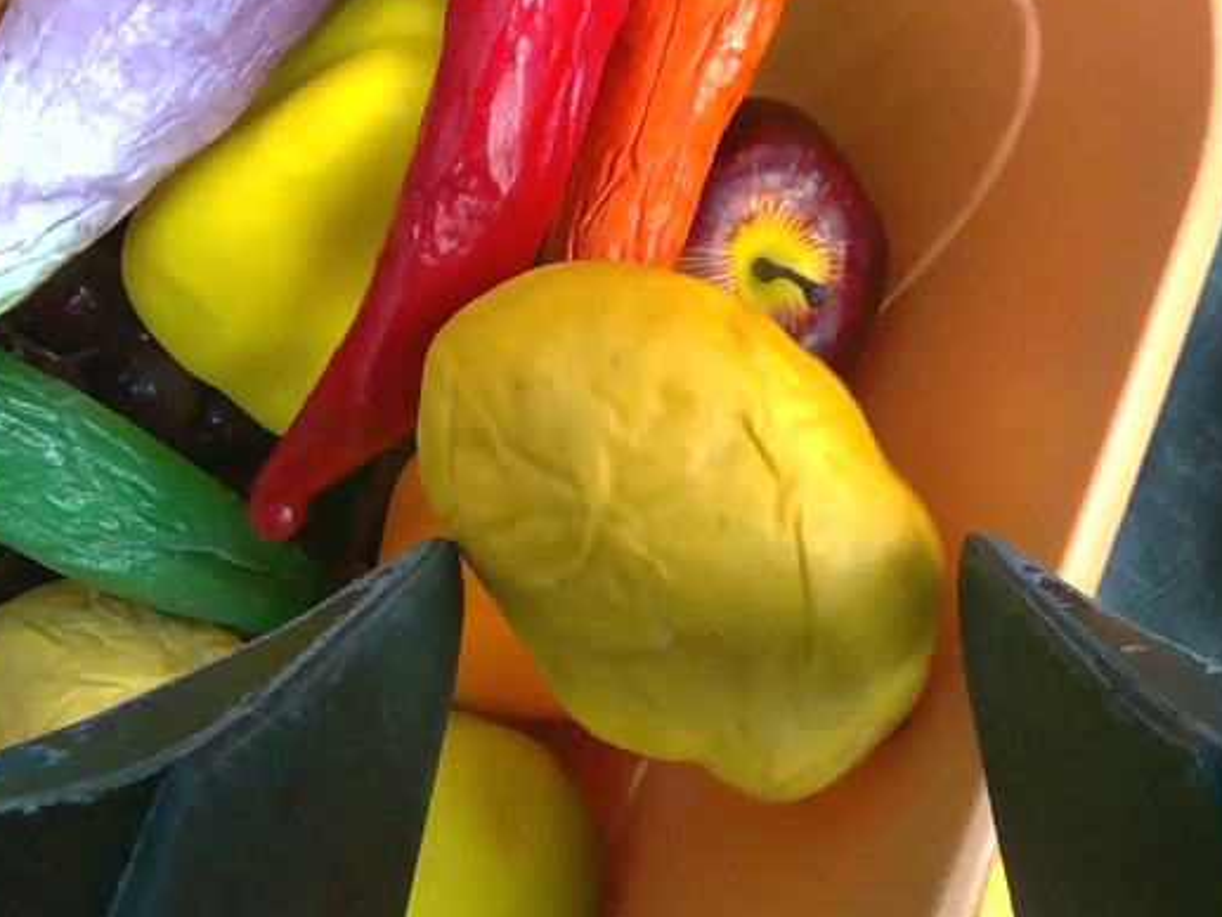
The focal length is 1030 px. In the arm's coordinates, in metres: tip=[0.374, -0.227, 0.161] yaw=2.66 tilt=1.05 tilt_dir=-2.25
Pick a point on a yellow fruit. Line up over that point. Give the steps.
Yellow fruit: at (686, 521)
Going straight down, the gripper lands at: (707, 558)
Error right in the picture ≈ -0.007 m
Error up in the picture ≈ 0.004 m
Picture right, in the arm's axes = (cos(yaw), sin(yaw)) = (cos(2.66), sin(2.66)) = (-0.886, 0.463)
Picture up, in the arm's axes = (-sin(yaw), cos(yaw)) = (-0.463, -0.886)
Move = error right · picture right + error up · picture up = -0.007 · (-0.886, 0.463) + 0.004 · (-0.463, -0.886) = (0.004, -0.007) m
Target = tip + move = (0.374, -0.227) + (0.004, -0.007) = (0.378, -0.234) m
Distance to move = √(0.004² + (-0.007)²) = 0.008 m
Lined up before moving (within 0.02 m)? 0.008 < 0.02, so yes
